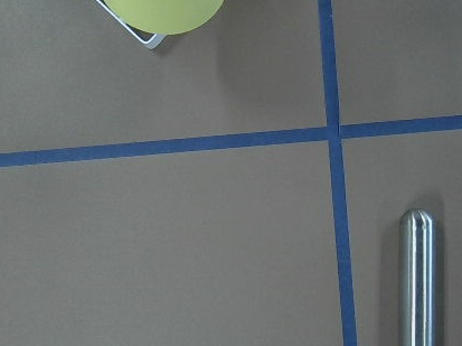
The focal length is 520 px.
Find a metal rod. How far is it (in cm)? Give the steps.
Location: (416, 300)
Edge pixels: (399, 338), (433, 338)
Size in pixels = 433 − 399 = 34 px
Real size ≈ 2.2 cm
Distance = focal length × real size ÷ size in pixels = 520 × 2.2 ÷ 34 = 33.6 cm
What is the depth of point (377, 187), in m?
0.377
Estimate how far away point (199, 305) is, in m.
0.383
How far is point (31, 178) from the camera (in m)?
0.388
